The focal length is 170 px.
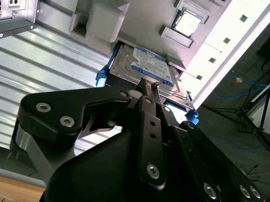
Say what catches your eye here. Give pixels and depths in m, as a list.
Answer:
- fixture (139, 16): 0.270 m
- disk (148, 62): 0.235 m

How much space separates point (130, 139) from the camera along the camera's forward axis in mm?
84

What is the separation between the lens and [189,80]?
13.21 inches

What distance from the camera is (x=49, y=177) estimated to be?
2.53 inches

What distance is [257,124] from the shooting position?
1231 millimetres

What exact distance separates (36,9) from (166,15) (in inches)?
8.36

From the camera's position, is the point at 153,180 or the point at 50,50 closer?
the point at 153,180

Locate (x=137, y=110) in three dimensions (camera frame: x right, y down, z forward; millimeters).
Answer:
(2, 7, 108)

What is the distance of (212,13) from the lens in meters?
0.26

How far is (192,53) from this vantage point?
29.9 centimetres

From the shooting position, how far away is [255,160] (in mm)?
1601

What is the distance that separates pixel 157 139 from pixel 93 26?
122 mm

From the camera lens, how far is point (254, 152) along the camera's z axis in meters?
1.54

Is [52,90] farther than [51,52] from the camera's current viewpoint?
Yes

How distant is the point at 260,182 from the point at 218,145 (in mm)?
790

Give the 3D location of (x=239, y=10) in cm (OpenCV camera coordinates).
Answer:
(16.8, -14.4, 26.5)

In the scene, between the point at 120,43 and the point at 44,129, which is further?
the point at 120,43

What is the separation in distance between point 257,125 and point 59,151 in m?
1.51
